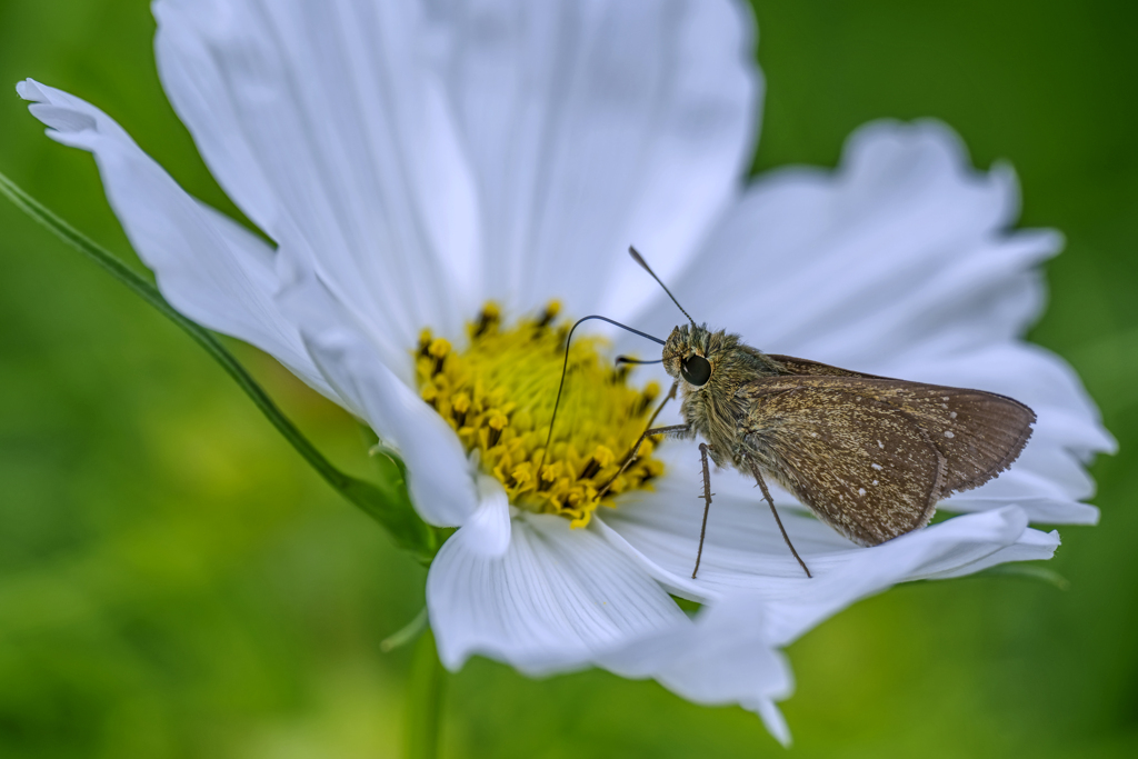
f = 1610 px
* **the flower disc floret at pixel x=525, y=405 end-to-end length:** 1.4 centimeters
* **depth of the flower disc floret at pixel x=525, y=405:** 8.2 centimeters
